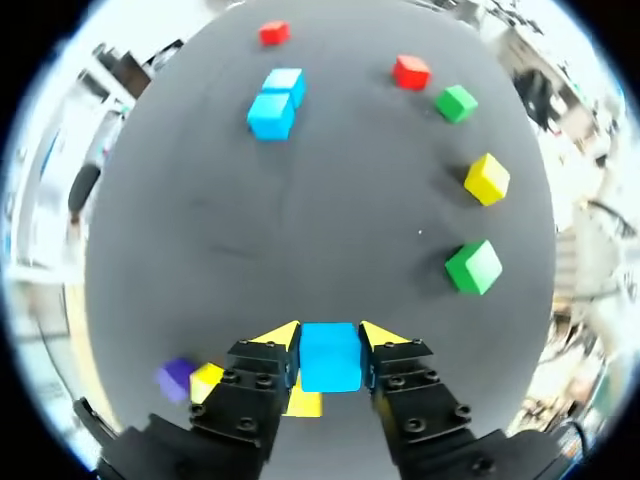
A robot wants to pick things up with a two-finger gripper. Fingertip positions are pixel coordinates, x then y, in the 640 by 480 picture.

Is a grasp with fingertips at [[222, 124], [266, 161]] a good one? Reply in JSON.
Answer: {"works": false, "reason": "slips"}

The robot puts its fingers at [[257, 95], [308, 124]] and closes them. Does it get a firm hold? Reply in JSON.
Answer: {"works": true}

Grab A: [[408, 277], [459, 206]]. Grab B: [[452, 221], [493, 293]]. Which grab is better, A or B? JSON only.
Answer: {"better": "B", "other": "misses"}

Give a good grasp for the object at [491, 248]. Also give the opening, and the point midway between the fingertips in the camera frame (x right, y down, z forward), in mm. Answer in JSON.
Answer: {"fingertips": [[445, 234], [484, 300]], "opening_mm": 69, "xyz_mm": [110, 19, 142]}

